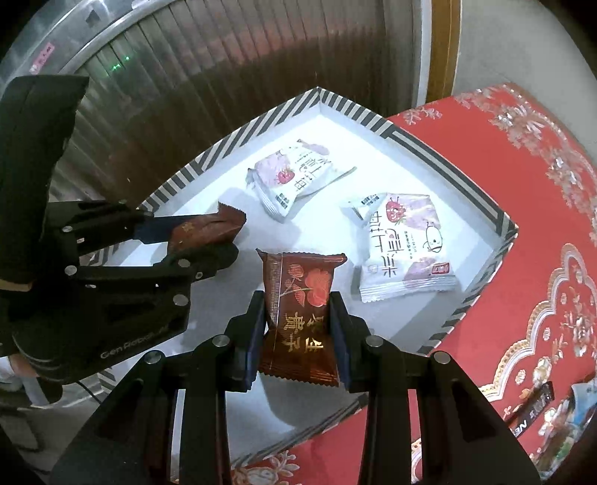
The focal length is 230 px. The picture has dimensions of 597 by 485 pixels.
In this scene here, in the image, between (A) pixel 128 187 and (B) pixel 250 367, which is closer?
(B) pixel 250 367

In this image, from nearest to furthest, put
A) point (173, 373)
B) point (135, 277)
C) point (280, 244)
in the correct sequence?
point (173, 373)
point (135, 277)
point (280, 244)

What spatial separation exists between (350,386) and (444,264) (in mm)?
98

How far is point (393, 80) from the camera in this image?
39.6 cm

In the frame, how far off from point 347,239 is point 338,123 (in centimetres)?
13.0

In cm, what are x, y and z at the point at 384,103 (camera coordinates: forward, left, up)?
(44.8, -21.3, 33.8)

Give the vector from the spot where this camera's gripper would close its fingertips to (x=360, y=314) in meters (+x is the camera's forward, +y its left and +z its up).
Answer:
(0.007, -0.039, -0.007)

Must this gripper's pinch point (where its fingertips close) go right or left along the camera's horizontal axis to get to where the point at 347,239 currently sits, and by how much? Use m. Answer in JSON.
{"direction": "right", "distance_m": 0.035}

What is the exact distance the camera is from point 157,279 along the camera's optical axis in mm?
93

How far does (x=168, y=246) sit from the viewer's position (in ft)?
0.46

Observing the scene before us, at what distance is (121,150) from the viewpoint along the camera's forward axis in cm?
25.3

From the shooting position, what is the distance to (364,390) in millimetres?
64

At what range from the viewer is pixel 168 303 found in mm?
84

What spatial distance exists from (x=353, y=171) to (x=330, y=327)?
13.2 centimetres

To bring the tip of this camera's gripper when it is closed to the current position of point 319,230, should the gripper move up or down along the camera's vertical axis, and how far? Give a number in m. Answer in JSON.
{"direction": "up", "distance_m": 0.047}

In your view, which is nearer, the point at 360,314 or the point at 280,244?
the point at 360,314

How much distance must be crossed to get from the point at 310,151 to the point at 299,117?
0.07 m

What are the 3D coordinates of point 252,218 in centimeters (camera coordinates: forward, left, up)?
(18.4, 3.5, 2.1)

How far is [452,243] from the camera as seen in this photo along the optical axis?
0.14 metres

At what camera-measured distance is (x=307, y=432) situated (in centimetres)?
9.4

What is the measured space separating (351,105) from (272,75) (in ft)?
0.68

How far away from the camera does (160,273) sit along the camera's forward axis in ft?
0.31

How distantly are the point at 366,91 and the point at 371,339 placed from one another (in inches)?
19.82

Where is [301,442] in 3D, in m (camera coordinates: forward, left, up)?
(0.083, -0.003, -0.099)

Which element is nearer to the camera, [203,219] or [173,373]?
[173,373]

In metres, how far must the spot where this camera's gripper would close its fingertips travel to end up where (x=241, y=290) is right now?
0.05

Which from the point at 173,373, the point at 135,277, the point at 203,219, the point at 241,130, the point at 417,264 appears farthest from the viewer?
the point at 241,130
